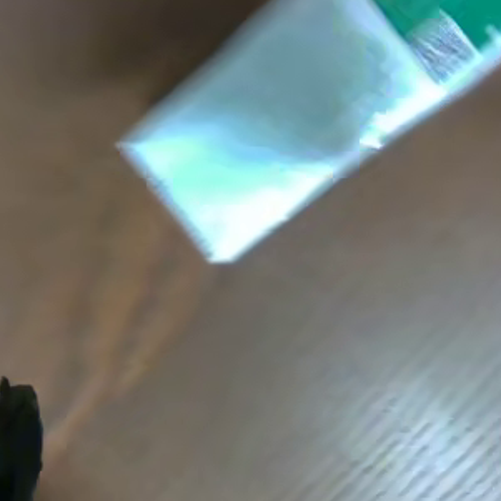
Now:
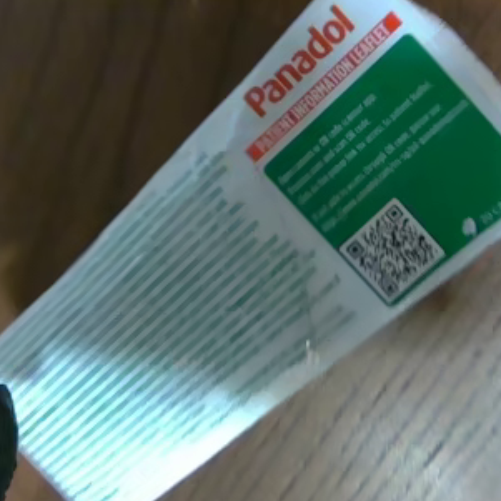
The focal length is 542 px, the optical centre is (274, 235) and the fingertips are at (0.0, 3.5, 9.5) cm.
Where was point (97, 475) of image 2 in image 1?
[213, 207]
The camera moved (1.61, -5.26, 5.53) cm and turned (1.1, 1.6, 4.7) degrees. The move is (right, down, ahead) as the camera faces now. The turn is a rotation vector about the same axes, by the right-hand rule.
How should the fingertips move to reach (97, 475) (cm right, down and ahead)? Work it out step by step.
Same point in image 1: (213, 207)
Lens distortion: small
With the camera's turn undone = (213, 207) rotated by (-1.1, -1.6, -4.7) degrees = (196, 223)
Parallax in y = 223 − 475 = -252 px
Pixels from centre = 223 − 235 = -12 px
Depth = (focal length × move down − pixels from centre × move ahead) / parallax = (542 × (-5.26) − (-12) × 5.53) / (-252) = (-2850.92 − (-66.36)) / (-252) = -2784.56 / (-252) = 11.0 cm
Right of the camera = (x − centre x) × depth / focal length = (97 − 274) × 11.0 / 542 = -3.6 cm
Down from the camera = (y − centre y) × depth / focal length = (475 − 235) × 11.0 / 542 = 4.9 cm
From the fingertips = (right, down, depth) − fingertips = (-3.6, 4.9, 11.0) − (0.0, 3.5, 9.5) = (-3.6, 1.4, 1.5) cm
Between the fingers? no
